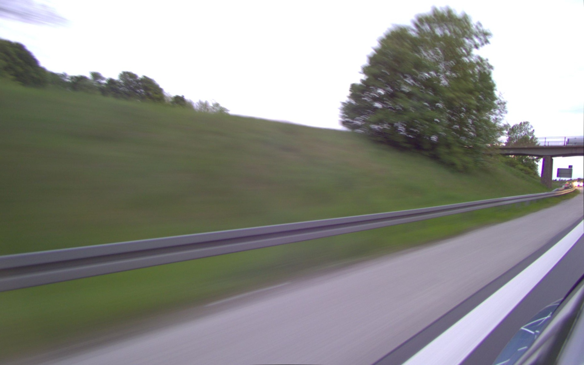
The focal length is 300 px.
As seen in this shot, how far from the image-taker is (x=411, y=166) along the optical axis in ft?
68.6

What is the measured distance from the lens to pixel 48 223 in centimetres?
590

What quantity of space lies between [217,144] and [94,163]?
4746 millimetres

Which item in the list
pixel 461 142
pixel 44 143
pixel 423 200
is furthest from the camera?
pixel 461 142

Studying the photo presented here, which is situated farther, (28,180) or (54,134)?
(54,134)

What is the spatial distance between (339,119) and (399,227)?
22.2m

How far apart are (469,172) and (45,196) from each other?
28.9m

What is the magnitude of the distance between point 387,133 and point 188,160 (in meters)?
20.2

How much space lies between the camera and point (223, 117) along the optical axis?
16.1 meters

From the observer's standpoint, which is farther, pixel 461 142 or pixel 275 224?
pixel 461 142

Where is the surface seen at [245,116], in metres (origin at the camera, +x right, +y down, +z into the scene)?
(-2.55, -3.57, 17.82)

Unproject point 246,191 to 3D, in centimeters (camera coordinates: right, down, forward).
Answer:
(-134, 39, 973)

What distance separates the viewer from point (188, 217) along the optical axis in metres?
7.52

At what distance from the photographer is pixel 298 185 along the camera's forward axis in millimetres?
11114

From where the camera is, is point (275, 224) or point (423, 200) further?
point (423, 200)

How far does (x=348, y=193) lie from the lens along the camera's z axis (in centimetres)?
1217

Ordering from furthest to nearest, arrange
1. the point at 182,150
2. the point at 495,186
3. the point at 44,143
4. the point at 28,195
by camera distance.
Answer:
the point at 495,186 > the point at 182,150 > the point at 44,143 > the point at 28,195

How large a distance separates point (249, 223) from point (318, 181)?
4.59 meters

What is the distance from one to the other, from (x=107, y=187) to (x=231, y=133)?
669cm

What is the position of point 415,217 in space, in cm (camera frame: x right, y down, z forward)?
(325, 93, 769)

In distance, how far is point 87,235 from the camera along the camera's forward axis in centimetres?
581

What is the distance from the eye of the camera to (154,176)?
8.49 meters

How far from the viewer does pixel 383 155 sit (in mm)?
21570
